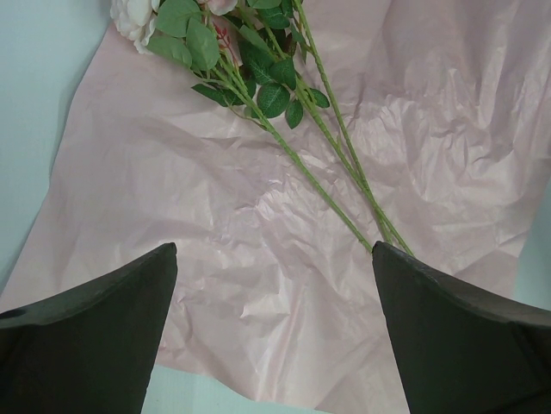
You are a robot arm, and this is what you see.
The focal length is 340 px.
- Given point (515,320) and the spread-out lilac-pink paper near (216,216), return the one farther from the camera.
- the spread-out lilac-pink paper near (216,216)
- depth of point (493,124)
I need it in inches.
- 16.6 in
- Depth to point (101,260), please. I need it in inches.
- 12.2 in
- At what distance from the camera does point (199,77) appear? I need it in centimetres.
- 33.5 cm
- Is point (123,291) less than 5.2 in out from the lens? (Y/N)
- Y
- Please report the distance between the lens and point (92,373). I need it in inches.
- 3.2 in
